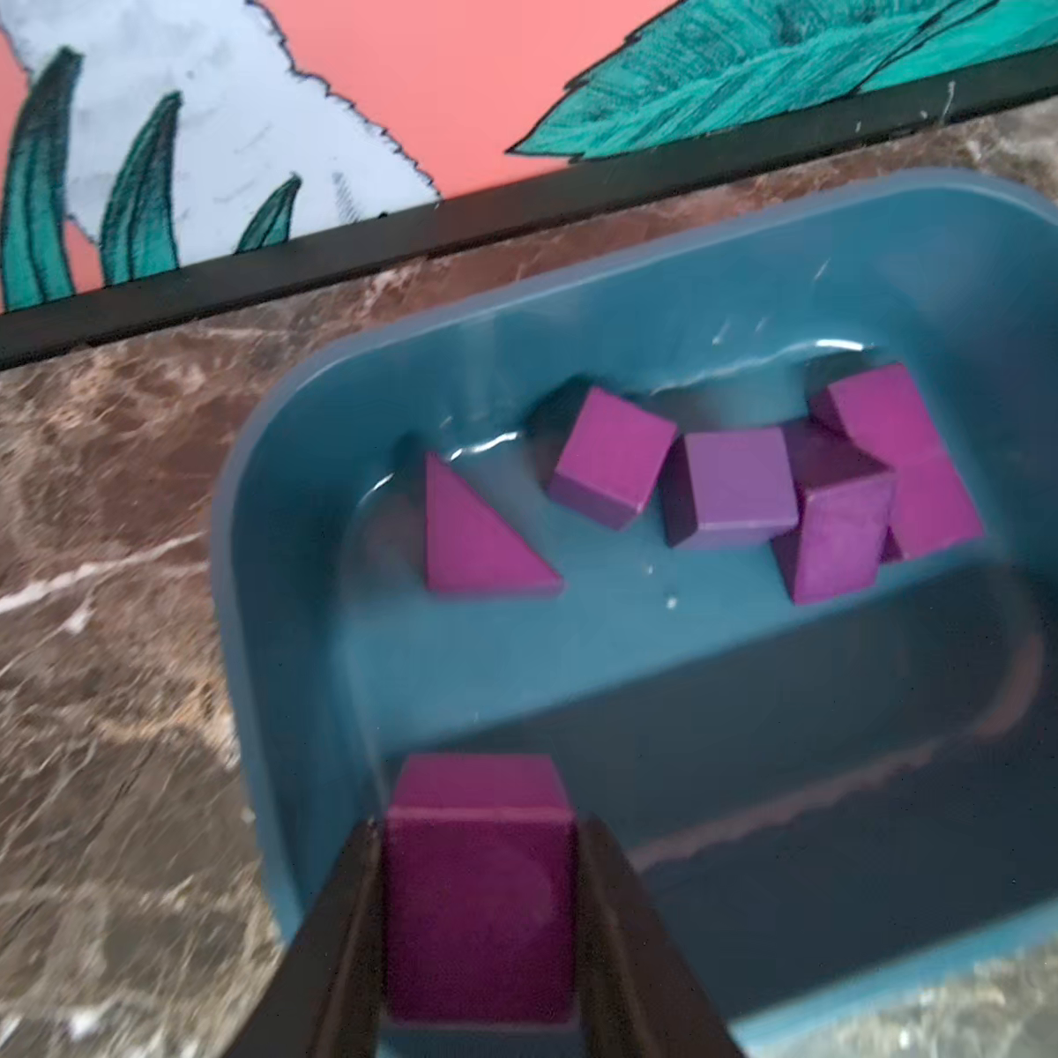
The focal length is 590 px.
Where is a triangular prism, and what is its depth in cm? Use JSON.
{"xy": [475, 540], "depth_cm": 17.5}
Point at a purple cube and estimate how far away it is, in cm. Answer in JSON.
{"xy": [475, 888], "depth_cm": 8.3}
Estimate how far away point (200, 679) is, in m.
0.198
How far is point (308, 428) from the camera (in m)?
0.160
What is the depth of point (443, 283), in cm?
23.0
